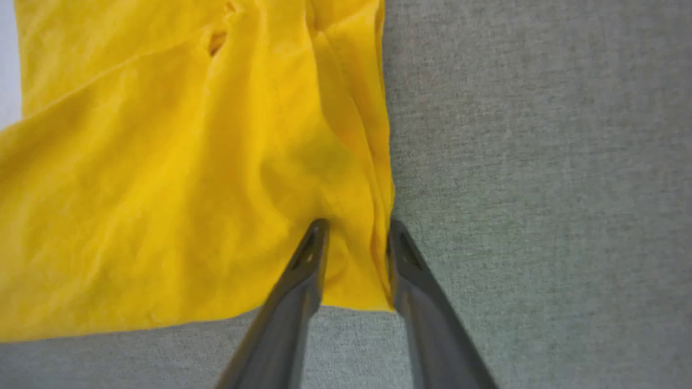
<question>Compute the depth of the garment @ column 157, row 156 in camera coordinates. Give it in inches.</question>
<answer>3.9 in</answer>
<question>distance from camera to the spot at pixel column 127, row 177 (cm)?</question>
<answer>10.2 cm</answer>
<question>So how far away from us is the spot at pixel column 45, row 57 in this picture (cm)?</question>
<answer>10.4 cm</answer>
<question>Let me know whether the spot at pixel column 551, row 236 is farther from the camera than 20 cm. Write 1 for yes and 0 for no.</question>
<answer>0</answer>
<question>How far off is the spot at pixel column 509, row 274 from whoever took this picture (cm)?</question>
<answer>10.1 cm</answer>
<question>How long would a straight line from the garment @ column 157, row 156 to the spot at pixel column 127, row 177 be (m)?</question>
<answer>0.014 m</answer>
